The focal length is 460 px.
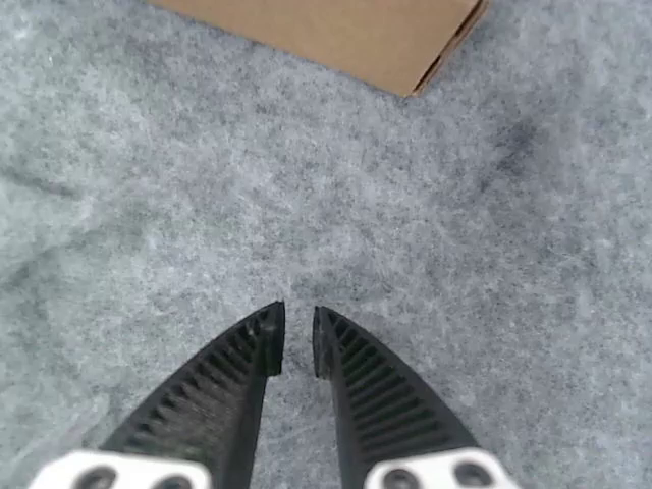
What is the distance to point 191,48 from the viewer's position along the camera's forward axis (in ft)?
0.47

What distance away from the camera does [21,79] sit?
0.14 m

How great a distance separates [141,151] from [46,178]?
1.08 inches

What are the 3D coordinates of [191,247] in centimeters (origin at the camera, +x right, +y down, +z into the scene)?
(-4.4, 0.1, 13.9)

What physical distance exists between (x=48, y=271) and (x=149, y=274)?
28 millimetres

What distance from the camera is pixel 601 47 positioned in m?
0.16

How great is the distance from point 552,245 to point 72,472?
0.14 m

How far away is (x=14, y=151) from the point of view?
13.4cm

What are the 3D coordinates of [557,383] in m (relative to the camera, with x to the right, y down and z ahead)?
(0.072, 0.045, 0.150)

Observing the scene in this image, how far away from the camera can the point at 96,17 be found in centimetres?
14.2

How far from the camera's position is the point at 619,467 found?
0.15 m

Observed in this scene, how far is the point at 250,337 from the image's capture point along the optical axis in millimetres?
114

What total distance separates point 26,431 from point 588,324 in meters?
0.17

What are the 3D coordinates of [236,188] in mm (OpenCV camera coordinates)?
(-30, -17, 142)

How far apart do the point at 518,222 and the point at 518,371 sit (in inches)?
1.91

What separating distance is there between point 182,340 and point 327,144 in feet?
0.25

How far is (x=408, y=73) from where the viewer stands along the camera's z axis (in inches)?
5.47

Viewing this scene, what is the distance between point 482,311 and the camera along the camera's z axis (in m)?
0.15
